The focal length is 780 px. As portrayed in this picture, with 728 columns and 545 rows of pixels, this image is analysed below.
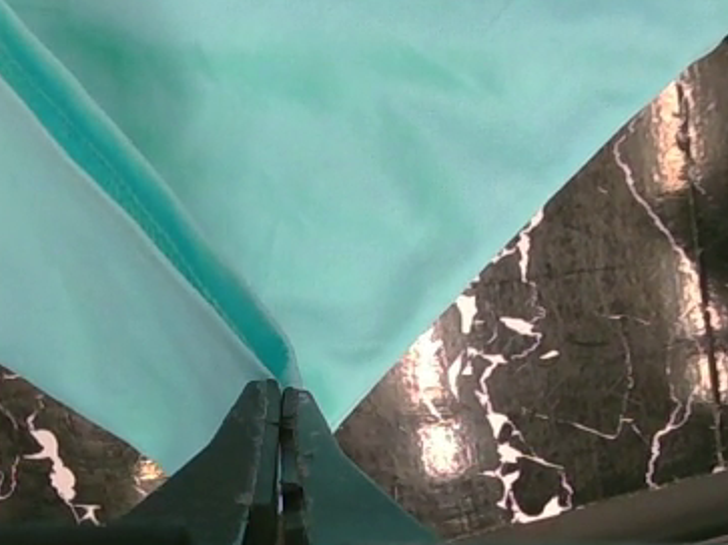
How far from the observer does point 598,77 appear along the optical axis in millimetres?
264

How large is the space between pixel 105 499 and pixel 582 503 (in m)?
0.180

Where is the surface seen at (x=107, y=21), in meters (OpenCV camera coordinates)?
(-0.080, -0.078, 0.240)

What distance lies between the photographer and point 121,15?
240mm

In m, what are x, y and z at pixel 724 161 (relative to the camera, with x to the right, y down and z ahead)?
(0.126, -0.039, 0.286)

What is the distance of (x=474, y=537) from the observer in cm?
29.9

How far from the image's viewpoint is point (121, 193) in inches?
8.23

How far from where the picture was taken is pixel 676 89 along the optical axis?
27.9 cm

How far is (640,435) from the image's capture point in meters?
0.301

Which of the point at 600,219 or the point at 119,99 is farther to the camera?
the point at 600,219

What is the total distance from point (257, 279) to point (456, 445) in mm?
98

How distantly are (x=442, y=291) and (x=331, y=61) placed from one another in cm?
8.5

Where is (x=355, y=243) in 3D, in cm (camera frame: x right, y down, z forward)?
(-0.3, -1.0, 26.6)

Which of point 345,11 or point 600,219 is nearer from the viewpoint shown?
point 345,11

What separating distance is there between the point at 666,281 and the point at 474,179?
84mm

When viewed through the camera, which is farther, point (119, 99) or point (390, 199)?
point (390, 199)

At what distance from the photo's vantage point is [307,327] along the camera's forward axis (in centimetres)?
26.6

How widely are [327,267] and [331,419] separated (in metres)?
0.054

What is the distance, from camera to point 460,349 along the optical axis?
284 millimetres

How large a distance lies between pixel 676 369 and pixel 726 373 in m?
0.020

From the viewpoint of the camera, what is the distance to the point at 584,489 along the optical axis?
302 millimetres
